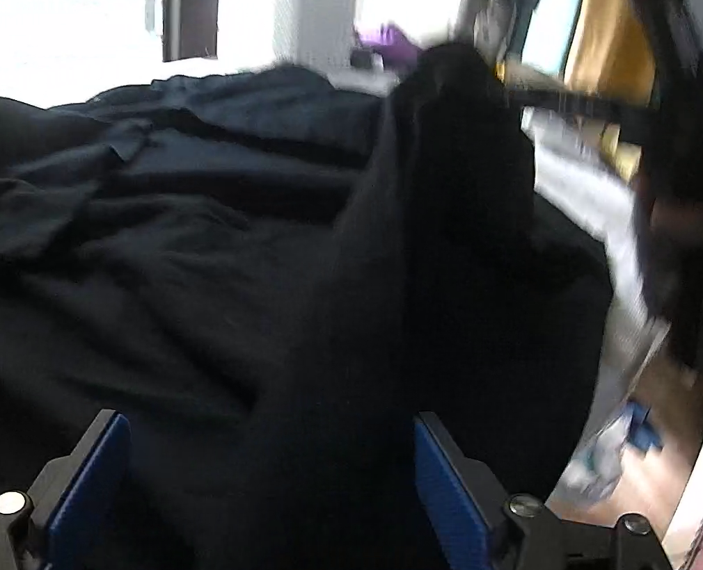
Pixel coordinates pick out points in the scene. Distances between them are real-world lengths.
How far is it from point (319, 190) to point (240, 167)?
0.162ft

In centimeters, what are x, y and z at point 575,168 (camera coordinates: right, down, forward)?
(25.2, -12.8, 41.8)

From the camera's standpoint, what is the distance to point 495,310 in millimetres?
206

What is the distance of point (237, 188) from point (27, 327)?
0.135 metres

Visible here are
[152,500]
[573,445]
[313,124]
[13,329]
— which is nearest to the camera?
[152,500]

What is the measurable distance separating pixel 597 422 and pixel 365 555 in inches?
6.81

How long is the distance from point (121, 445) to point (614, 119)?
0.697 feet

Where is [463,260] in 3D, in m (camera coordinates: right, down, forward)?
(0.059, -0.013, 0.217)

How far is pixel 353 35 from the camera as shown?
0.507 metres

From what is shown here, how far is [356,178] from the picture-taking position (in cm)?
25.9

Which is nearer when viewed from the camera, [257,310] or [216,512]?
[216,512]

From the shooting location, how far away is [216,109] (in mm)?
312

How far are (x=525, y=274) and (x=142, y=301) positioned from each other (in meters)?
0.195

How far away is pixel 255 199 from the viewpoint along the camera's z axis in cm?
23.0

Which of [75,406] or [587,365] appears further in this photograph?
[587,365]

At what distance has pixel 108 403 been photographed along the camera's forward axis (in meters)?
0.131

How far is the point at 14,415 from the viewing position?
112 mm

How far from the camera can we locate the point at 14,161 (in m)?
0.228

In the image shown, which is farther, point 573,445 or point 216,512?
point 573,445

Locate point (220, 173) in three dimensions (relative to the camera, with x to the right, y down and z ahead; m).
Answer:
(-0.073, -0.065, 0.234)

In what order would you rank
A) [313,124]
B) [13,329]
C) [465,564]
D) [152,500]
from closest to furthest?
[465,564], [152,500], [13,329], [313,124]

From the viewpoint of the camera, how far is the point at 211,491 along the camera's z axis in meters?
0.120

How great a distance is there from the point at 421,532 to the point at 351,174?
20.8cm
